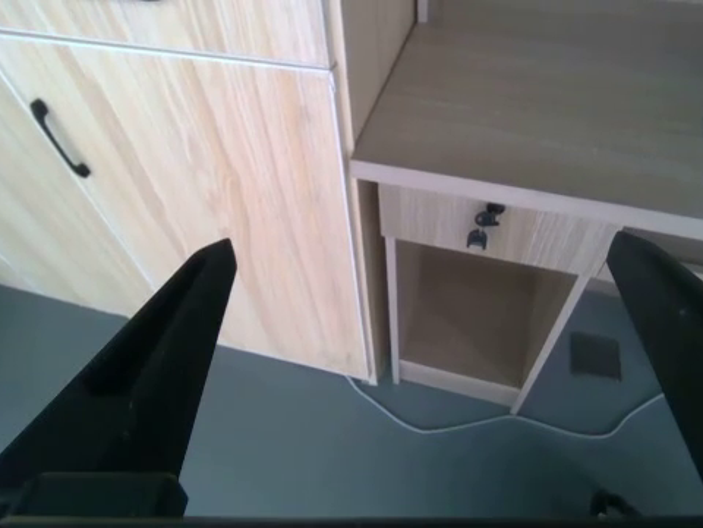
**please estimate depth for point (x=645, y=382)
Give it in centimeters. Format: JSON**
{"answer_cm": 104}

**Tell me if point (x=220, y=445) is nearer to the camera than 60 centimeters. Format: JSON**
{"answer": false}

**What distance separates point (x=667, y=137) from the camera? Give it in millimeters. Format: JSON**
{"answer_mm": 529}

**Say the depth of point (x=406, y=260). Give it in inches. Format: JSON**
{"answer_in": 31}

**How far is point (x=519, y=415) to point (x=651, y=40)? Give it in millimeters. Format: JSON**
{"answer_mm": 756}

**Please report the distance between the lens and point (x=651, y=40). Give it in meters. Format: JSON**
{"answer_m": 0.65}

